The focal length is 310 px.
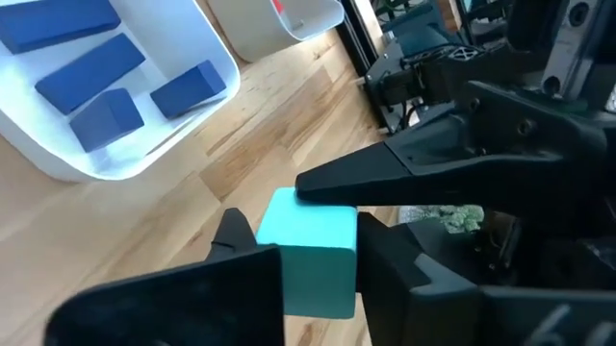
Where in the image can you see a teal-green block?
[310, 252]

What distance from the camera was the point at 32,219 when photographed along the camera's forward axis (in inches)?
8.08

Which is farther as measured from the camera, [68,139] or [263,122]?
[263,122]

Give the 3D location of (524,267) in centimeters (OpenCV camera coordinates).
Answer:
(8.8, 3.8, 12.7)

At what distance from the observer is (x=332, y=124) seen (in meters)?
0.488

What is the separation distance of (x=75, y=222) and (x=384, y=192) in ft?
0.732

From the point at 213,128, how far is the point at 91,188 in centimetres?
12.5

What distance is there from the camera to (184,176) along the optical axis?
291 millimetres

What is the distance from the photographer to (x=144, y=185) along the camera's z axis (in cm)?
26.3

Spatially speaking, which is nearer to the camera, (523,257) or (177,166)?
(523,257)

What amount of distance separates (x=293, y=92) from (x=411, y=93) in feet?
0.822

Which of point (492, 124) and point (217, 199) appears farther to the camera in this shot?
point (217, 199)

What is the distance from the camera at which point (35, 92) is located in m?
0.213

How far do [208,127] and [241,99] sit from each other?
6.0cm

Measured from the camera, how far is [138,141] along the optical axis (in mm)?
261

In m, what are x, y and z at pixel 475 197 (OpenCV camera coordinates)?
(0.064, 0.008, 0.121)

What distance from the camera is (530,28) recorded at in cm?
14.1

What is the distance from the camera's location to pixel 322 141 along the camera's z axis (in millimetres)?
464

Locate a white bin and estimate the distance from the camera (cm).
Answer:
(115,96), 18.1 cm
